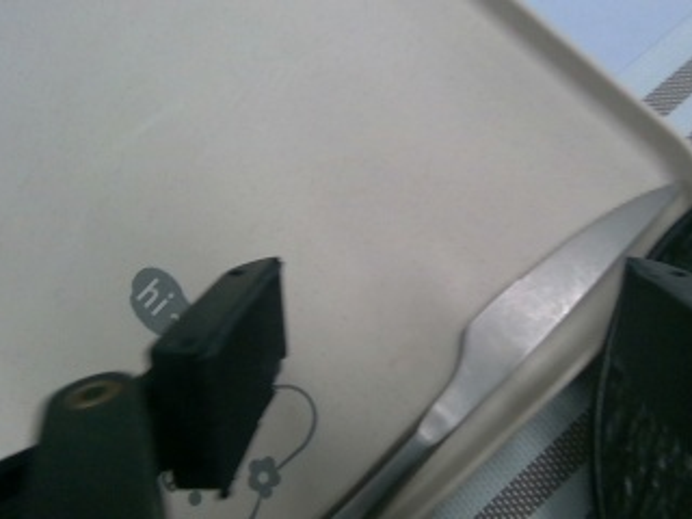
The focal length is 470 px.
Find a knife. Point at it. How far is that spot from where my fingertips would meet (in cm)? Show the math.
Where the fingertips would meet: pixel (442, 295), depth ≈ 11.2 cm
Knife: pixel (515, 321), depth ≈ 16.3 cm
Forward = object depth − fingertip depth = 16.3 − 11.2 = 5.1 cm
Right of the fingertips ≈ 3.0 cm
Down from the fingertips ≈ 1.3 cm
Distance = √(forward² + right² + down²) = √(5.1² + 3.0² + 1.3²) = 6.1 cm
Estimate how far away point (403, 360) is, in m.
0.163
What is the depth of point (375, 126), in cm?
18.8
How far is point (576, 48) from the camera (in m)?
0.184
